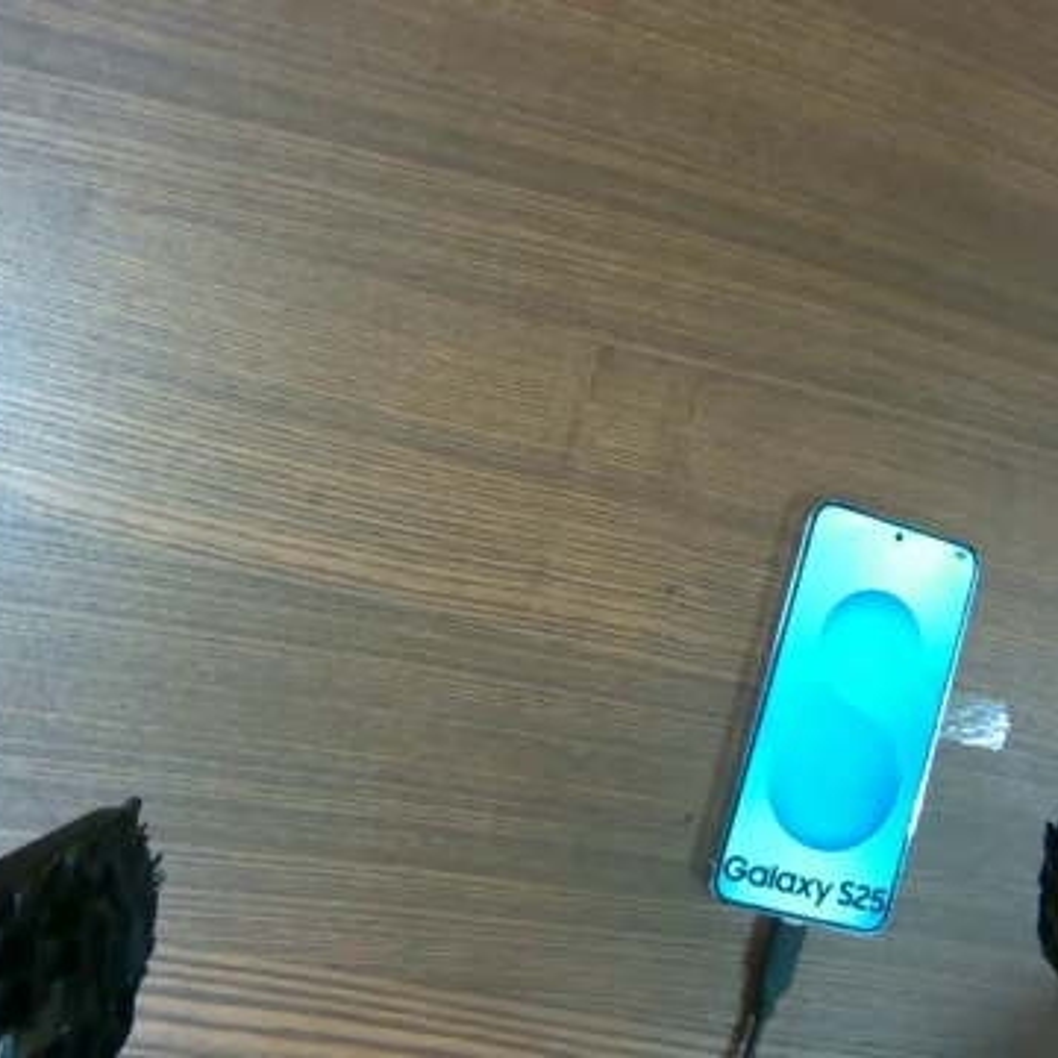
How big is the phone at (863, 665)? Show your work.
Real size ≈ 14.6 cm
Endpoints: (796, 917), (901, 523)
Apparent size = √((901 − 796)² + (917 − 523)²) = 408 px
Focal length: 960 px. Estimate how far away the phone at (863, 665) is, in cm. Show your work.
Depth = focal length × real size / apparent size = 960 × 14.6 / 408 = 34.4 cm
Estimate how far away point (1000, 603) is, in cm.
36.7
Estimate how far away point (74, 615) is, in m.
0.288
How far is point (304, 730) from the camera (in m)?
0.304
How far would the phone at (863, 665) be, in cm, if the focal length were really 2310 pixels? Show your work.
Depth = focal length × real size / apparent size = 2310 × 14.6 / 408 = 82.7 cm
